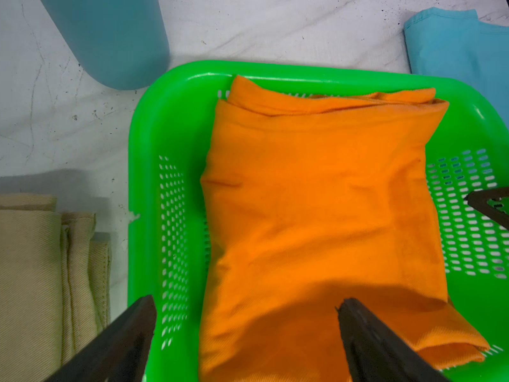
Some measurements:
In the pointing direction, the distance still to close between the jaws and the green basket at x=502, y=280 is four inches.
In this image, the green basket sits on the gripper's right.
